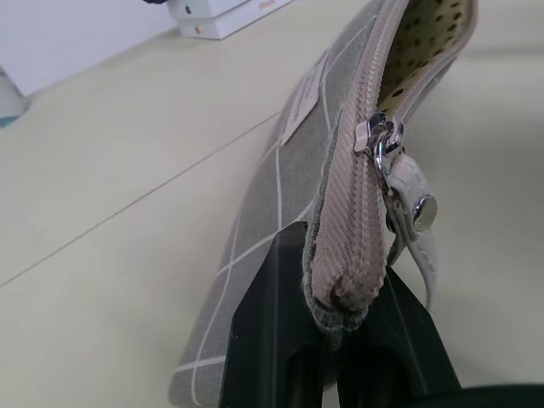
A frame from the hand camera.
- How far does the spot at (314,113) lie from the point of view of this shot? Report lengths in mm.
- Around 139 millimeters.
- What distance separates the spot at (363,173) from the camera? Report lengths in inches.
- The depth is 2.7 inches.
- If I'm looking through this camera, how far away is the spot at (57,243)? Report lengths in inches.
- Its depth is about 9.7 inches.
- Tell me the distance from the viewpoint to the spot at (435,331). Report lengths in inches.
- Approximately 2.4 inches.
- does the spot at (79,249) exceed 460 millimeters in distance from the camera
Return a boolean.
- False
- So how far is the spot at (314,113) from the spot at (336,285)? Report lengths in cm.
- I get 9.2 centimeters.
